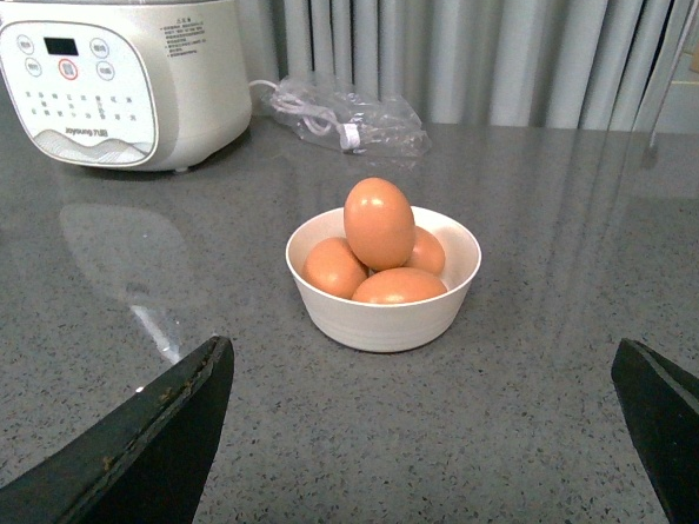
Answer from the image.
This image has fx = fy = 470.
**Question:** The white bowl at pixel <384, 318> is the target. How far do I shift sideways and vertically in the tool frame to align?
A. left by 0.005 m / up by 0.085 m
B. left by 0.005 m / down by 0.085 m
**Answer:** B

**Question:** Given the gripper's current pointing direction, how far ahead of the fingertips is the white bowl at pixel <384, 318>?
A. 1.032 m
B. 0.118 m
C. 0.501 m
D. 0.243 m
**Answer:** B

